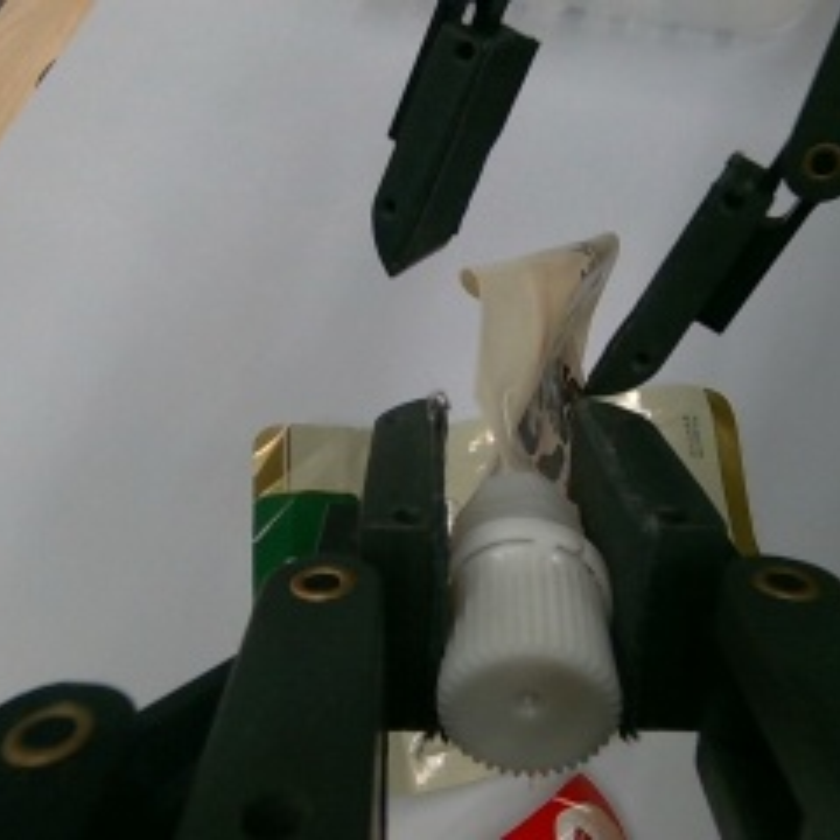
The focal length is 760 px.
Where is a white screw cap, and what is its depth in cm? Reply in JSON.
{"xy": [526, 680], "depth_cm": 7.5}
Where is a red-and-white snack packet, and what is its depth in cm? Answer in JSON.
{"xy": [579, 796], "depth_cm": 23.1}
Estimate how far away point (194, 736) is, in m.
0.067
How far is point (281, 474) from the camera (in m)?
0.274
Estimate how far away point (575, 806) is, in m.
0.227
